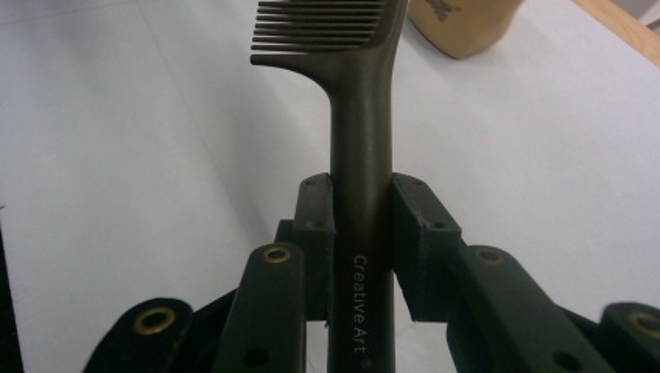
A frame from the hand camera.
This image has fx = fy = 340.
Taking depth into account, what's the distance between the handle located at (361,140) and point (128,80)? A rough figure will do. 8 inches
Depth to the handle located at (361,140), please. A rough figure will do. 3 inches
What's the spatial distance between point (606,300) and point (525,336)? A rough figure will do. 8 inches
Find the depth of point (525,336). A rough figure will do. 2 inches
